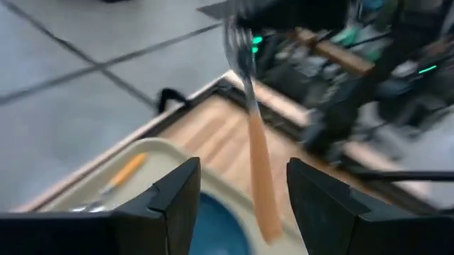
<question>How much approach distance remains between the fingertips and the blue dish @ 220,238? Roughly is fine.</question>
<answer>24 centimeters</answer>
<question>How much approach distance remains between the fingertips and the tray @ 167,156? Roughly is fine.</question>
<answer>37 centimeters</answer>
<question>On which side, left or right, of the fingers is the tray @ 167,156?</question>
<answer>left</answer>
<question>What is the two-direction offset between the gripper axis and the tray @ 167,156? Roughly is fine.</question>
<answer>15 centimeters left, 18 centimeters down</answer>
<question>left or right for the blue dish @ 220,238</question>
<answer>left</answer>
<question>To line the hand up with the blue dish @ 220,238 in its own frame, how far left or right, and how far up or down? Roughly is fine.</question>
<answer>3 centimeters left, 28 centimeters down</answer>
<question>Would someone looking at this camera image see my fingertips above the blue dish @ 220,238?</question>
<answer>yes</answer>
